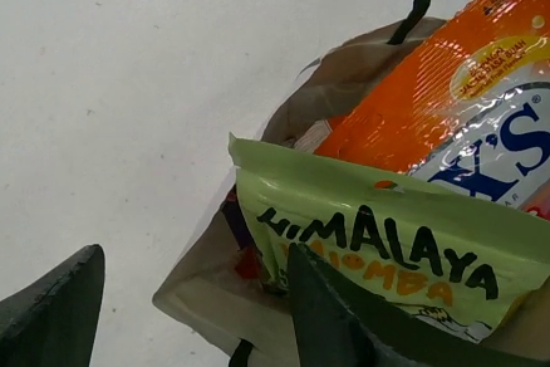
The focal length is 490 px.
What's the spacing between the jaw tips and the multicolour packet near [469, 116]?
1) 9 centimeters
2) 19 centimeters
1)
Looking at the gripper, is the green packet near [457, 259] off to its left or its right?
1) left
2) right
2)
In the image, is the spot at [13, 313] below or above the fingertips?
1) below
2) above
1)
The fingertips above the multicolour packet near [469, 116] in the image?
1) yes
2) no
2)
